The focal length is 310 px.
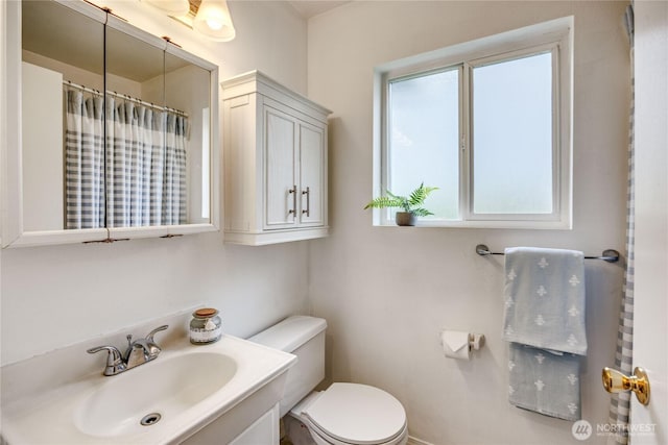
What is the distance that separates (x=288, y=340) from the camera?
4.94 ft

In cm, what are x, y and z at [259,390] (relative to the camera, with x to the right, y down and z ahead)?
(-24, 54, 99)

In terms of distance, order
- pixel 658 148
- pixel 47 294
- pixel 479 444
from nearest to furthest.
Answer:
pixel 658 148
pixel 47 294
pixel 479 444

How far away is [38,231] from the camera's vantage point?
0.80 metres

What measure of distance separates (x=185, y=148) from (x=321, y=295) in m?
1.20

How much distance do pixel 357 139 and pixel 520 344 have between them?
4.36 feet

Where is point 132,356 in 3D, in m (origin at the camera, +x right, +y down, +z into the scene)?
(-0.69, 0.46, 1.04)

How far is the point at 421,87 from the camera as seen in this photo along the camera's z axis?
1773mm

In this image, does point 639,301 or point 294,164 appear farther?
point 294,164

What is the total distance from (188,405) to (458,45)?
1.98m

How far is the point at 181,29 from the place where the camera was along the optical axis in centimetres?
123

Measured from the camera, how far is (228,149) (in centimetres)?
139

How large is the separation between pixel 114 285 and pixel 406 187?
1.47 metres

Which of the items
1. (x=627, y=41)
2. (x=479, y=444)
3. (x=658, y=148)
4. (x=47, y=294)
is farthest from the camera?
(x=479, y=444)

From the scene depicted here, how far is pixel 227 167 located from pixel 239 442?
1.05 m

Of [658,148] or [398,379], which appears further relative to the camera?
[398,379]

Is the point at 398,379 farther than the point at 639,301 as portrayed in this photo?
Yes

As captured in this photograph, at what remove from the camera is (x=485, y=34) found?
4.87ft

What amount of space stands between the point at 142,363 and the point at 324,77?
5.76 feet

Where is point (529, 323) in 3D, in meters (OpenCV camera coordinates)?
(0.84, 0.44, 1.32)

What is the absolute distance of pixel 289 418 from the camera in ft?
5.07

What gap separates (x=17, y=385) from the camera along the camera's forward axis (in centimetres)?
84

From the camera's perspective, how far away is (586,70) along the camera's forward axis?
4.18ft
